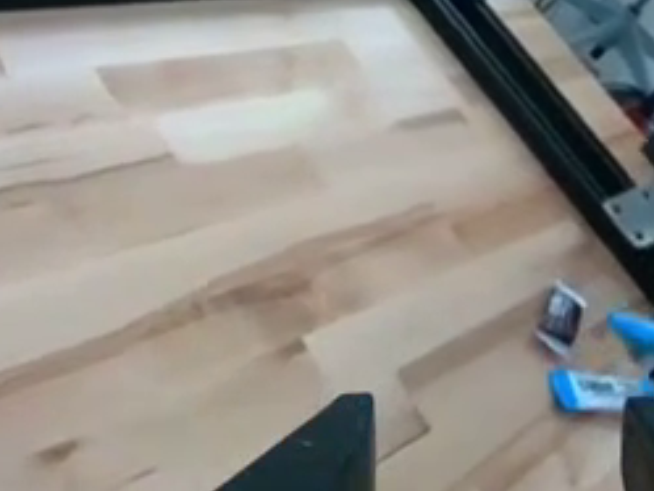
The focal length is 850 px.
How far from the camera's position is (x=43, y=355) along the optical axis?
436mm

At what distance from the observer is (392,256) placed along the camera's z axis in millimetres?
586

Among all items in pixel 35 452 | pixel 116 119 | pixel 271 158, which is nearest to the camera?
pixel 35 452

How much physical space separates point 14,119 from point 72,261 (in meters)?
0.099

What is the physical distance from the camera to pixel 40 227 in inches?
18.85

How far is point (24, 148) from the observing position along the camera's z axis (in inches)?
19.91

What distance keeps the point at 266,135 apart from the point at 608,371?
0.992 feet

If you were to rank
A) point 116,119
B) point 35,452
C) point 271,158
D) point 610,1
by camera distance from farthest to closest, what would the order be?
point 610,1 → point 271,158 → point 116,119 → point 35,452

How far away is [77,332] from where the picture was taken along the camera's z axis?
1.480ft

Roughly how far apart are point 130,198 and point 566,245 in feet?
1.156

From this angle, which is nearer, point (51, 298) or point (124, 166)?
point (51, 298)

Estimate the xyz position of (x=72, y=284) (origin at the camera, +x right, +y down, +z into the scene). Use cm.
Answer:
(-13.3, 2.1, 46.6)

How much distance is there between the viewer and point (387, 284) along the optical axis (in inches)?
22.30

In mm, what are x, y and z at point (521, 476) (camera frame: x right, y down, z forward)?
(122, 145, 519)

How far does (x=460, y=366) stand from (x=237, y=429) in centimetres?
16.6

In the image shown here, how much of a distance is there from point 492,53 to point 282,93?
0.837 ft

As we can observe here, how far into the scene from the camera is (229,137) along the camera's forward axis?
0.583 metres

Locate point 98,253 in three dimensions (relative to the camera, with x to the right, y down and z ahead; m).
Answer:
(-0.124, 0.005, 0.484)

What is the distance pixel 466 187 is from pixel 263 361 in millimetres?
255

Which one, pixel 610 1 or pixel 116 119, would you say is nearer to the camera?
pixel 116 119

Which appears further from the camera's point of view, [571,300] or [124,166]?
[571,300]

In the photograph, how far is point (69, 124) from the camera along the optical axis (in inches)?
20.89

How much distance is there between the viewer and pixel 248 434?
1.501 feet
